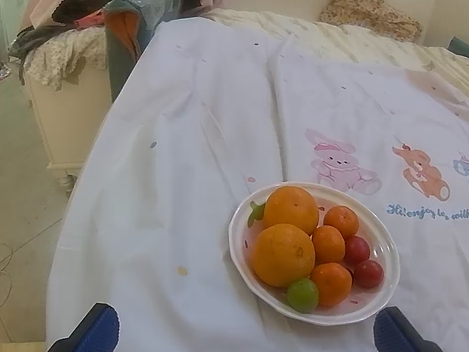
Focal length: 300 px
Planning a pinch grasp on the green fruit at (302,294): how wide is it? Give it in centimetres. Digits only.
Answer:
3.1
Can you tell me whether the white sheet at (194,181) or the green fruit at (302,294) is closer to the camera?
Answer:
green fruit
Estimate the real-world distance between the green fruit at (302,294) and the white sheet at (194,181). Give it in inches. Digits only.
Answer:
7.5
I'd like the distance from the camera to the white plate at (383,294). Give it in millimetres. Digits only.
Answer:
285
